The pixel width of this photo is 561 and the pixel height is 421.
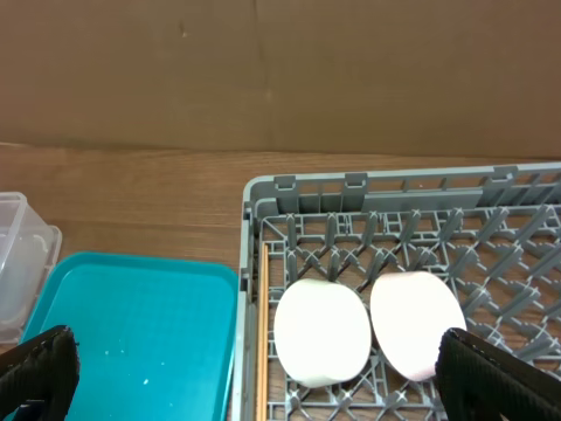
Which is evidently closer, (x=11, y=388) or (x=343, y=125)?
(x=11, y=388)

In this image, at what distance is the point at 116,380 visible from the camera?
0.481 metres

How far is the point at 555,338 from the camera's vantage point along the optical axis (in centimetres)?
47.5

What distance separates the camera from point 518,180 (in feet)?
1.752

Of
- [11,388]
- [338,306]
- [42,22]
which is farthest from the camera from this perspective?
[42,22]

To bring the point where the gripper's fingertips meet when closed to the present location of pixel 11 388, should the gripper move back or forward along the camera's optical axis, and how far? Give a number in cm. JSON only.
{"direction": "back", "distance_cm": 2.7}

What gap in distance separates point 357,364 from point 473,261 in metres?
0.236

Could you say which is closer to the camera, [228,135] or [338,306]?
[338,306]

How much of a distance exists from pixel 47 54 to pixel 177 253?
0.365 metres

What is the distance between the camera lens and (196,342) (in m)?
0.503

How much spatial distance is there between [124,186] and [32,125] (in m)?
0.237

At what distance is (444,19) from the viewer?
456 millimetres

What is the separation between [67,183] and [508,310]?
0.728 meters

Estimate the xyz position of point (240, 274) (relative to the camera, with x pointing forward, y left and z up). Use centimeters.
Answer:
(44.7, 4.8, -7.5)

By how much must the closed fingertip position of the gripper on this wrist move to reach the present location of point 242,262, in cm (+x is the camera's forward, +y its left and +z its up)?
(36.0, 4.0, -2.8)

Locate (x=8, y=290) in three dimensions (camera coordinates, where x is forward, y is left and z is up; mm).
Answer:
(485, 367, -108)

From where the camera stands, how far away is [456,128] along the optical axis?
598 millimetres

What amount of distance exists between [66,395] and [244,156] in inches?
24.25

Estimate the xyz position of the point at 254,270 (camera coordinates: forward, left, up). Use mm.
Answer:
(509, 36, -81)

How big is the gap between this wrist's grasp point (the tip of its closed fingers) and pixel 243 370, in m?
0.329

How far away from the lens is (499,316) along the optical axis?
1.621 ft

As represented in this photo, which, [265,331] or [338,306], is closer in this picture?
[338,306]

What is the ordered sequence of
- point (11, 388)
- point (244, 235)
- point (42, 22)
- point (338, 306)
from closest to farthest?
point (11, 388)
point (338, 306)
point (244, 235)
point (42, 22)

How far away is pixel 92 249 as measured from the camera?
1.951ft

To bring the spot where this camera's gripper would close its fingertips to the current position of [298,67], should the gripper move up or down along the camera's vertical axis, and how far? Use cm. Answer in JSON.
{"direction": "up", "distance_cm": 23.5}

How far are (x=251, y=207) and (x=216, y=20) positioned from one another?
9.72 inches

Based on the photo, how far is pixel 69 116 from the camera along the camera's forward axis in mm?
666
